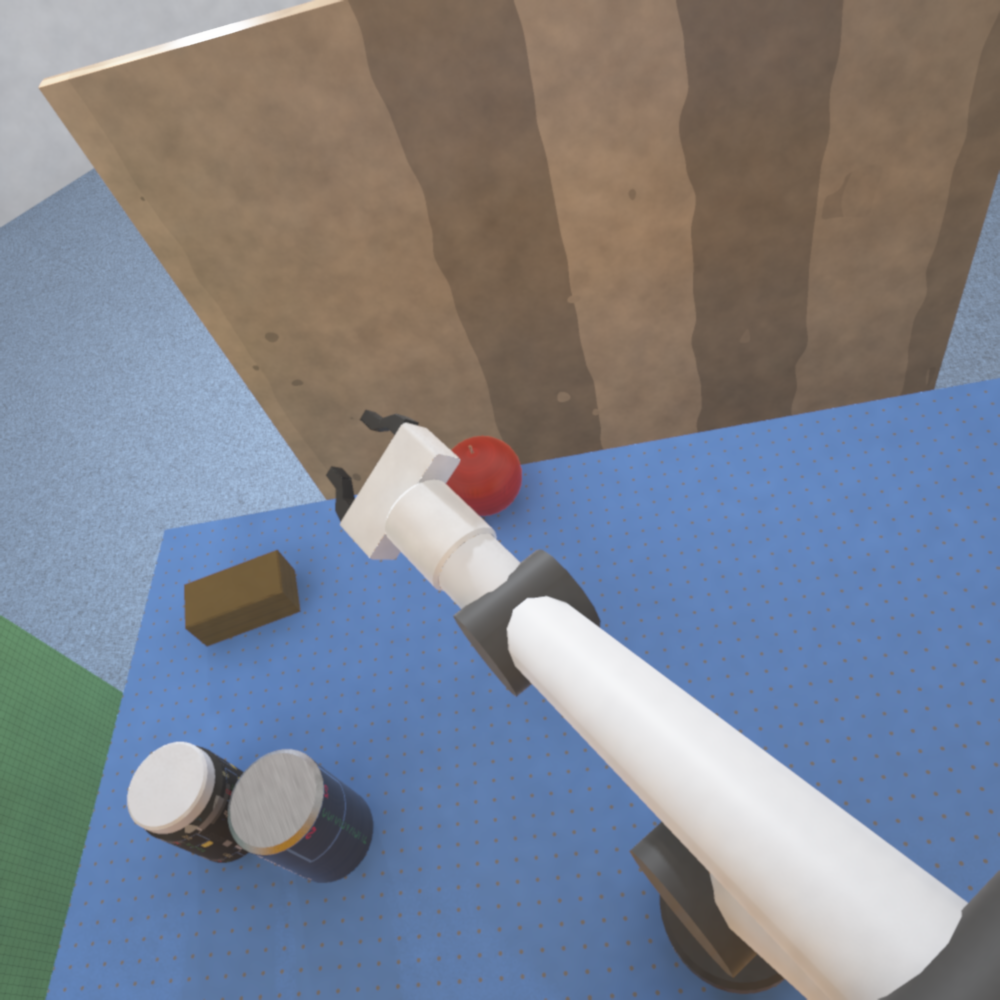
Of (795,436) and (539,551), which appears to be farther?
(795,436)

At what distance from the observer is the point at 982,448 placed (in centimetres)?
72.5

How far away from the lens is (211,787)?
0.599 metres

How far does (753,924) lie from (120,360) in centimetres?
235.2

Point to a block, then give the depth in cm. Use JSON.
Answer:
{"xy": [241, 598], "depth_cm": 76.6}

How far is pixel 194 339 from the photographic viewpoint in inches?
88.69

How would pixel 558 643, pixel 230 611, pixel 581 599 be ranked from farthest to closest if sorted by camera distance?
1. pixel 230 611
2. pixel 581 599
3. pixel 558 643

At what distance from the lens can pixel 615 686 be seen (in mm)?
432

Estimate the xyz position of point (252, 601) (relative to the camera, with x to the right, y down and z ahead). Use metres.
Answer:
(-0.238, 0.098, 0.761)

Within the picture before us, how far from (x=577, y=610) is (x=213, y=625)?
1.300ft

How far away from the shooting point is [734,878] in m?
0.320

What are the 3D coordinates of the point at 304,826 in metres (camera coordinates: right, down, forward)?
(-0.137, 0.228, 0.553)

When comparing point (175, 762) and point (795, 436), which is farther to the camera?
point (795, 436)

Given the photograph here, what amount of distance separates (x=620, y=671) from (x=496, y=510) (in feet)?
1.167

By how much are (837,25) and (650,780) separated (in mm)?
818

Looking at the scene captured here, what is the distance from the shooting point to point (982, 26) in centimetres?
83.0

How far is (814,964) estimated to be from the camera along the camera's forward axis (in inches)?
10.96

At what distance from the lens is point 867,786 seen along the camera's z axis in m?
0.585
